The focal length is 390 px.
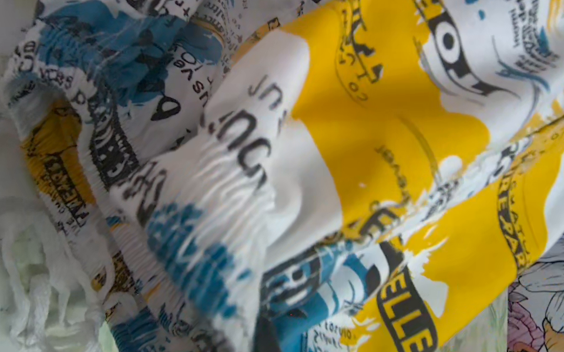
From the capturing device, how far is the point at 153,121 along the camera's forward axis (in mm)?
170

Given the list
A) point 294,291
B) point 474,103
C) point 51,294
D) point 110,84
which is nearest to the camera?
point 294,291

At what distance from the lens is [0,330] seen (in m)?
0.162

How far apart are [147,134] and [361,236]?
105mm

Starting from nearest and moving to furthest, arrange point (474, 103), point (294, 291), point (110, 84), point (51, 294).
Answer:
point (294, 291) < point (474, 103) < point (110, 84) < point (51, 294)

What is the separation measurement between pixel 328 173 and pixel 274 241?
23 millimetres

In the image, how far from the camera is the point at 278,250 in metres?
0.096

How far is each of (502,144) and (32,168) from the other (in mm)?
180

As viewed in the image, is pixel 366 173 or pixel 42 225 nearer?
pixel 366 173

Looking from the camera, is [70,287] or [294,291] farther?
[70,287]

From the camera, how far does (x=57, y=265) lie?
17.6cm

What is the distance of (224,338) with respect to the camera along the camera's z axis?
0.079 metres

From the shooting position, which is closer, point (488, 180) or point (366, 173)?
point (366, 173)

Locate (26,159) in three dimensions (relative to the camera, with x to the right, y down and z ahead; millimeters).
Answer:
(-109, -7, 159)

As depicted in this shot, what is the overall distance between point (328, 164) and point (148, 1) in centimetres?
11.0

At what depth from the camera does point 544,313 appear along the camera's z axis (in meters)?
0.735

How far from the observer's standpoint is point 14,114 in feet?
0.473

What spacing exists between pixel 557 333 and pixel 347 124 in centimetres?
77.9

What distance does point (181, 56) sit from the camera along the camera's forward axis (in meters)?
0.181

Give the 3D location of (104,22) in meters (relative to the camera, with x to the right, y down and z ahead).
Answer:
(-0.071, -0.058, 0.146)

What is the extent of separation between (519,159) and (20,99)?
185 millimetres

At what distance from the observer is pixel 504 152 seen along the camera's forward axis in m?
0.141

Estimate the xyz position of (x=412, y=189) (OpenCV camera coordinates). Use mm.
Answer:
(35, 3, 113)
